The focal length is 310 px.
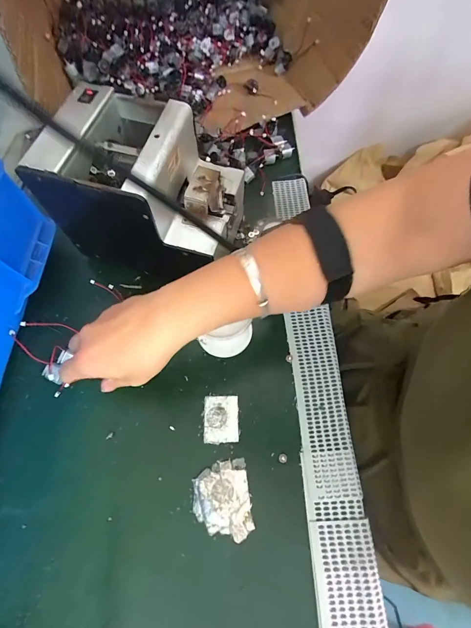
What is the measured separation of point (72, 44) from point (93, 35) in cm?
3.2

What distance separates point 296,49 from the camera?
601mm

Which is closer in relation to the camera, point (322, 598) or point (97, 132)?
point (322, 598)

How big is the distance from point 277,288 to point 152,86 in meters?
0.47

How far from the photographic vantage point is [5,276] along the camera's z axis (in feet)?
1.09

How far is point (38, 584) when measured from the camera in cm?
27.3

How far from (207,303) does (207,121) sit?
1.295 ft

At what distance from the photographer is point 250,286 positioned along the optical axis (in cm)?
22.7

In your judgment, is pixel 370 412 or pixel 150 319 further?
pixel 370 412

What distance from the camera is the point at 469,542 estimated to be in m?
0.17

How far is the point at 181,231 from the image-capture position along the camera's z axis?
330mm

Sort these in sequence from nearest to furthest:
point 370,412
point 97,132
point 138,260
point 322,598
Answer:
point 322,598 < point 97,132 < point 370,412 < point 138,260

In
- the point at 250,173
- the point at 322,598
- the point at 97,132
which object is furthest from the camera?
the point at 250,173

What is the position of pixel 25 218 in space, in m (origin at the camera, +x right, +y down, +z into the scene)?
(-0.235, -0.107, 0.346)

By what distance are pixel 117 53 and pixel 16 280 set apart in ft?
1.19

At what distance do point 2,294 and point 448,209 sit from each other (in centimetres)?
41.1

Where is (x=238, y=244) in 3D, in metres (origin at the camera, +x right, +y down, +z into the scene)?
(0.004, -0.093, 0.418)

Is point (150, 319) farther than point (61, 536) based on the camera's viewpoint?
No

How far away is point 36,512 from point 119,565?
93mm

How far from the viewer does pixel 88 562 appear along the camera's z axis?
11.10 inches

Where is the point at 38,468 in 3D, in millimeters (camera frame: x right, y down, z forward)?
(-199, 156, 312)

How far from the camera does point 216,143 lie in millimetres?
421

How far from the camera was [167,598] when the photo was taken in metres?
0.27
